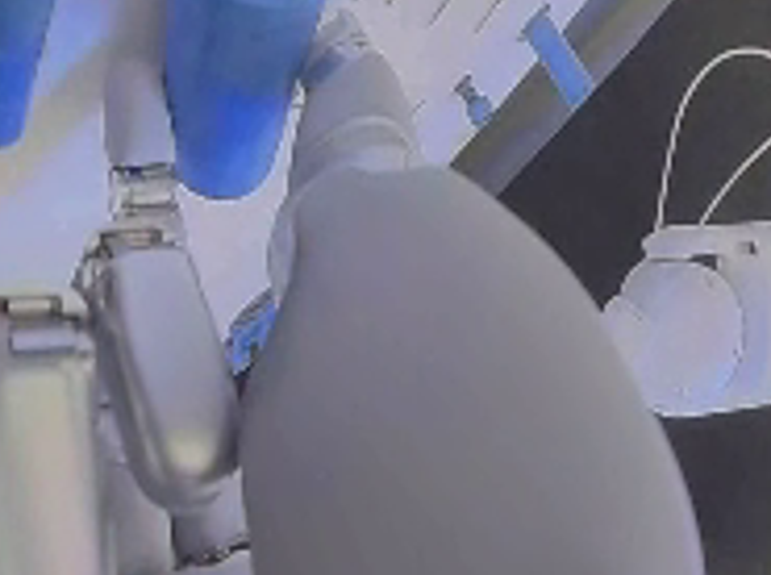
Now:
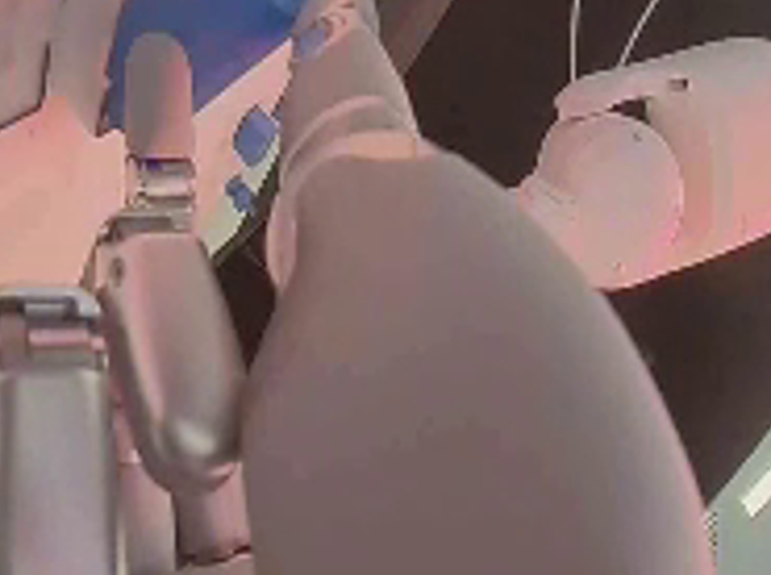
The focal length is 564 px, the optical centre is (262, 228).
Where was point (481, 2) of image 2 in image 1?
[572, 156]
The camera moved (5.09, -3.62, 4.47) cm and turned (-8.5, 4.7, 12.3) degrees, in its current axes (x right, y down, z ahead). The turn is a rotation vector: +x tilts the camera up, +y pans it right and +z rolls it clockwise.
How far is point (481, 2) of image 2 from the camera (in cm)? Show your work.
In image 1: (572, 156)
Lens distortion: too large to triangulate
Depth ≈ 67.6 cm
